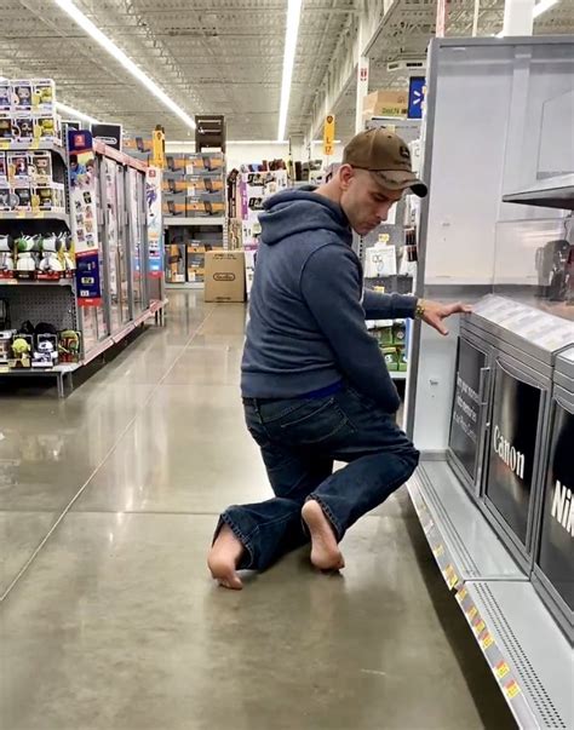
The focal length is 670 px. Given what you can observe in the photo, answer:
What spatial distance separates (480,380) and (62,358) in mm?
3564

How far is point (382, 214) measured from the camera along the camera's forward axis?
2338 mm

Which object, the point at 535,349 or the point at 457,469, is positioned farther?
the point at 457,469

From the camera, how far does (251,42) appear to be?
46.6 feet

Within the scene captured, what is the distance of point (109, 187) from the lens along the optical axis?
6230 mm

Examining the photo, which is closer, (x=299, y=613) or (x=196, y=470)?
(x=299, y=613)

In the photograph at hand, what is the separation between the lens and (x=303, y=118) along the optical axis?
25.7 metres

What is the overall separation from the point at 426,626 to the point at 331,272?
47.0 inches

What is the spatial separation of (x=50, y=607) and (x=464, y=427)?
1715mm

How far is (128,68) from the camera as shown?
15.3 m

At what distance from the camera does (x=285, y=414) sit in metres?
2.38

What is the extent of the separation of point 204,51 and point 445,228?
13962 millimetres

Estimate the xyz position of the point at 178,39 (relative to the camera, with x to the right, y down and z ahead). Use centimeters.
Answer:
(-224, -672, 1388)

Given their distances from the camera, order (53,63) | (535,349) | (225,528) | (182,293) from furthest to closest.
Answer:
(53,63)
(182,293)
(225,528)
(535,349)

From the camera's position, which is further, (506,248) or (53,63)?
(53,63)

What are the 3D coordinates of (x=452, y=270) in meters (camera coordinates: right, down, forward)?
(0.71, -0.41, 2.89)

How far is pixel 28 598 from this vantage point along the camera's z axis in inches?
91.6

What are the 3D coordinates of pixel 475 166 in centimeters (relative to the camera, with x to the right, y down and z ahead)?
(78, -82, 277)

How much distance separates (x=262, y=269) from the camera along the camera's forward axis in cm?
245

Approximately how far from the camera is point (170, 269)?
1307 centimetres

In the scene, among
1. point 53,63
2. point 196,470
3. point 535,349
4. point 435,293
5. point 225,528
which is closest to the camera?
point 535,349

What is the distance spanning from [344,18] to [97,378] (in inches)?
410

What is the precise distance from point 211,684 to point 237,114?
79.1 feet
